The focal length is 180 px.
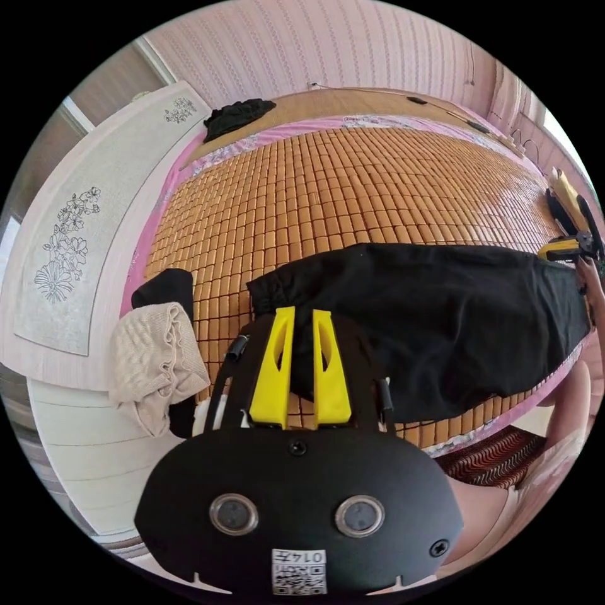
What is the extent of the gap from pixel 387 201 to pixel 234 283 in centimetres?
36.2

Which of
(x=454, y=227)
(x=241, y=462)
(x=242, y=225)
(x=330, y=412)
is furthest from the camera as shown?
(x=242, y=225)

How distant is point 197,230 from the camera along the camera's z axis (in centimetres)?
41.6

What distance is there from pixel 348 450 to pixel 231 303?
0.327 meters

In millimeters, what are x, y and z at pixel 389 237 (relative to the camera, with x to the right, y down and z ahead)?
(157, -131, 291)

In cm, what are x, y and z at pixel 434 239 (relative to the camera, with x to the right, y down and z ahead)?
(25.0, -13.1, 27.0)

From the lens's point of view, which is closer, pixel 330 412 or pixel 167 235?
pixel 330 412

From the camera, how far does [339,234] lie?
31.5 centimetres

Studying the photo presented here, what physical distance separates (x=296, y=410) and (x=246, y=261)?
11.42 inches

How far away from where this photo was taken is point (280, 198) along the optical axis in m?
0.373

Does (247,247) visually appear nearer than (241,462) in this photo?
No

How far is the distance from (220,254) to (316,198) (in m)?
0.250

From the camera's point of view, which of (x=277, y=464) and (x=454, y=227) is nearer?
(x=277, y=464)

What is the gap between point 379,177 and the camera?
332 millimetres

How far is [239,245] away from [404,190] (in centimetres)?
39.6

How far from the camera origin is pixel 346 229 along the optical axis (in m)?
0.314

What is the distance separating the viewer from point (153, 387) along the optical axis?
217 millimetres

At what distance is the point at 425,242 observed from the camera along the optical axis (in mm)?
273

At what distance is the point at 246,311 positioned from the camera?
1.031 feet

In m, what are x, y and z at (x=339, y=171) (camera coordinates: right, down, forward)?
(0.088, -0.345, 0.362)

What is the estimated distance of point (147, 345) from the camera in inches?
10.82

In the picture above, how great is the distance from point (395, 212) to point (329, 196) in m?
0.144

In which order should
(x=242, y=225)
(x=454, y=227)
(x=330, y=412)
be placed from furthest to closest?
(x=242, y=225), (x=454, y=227), (x=330, y=412)
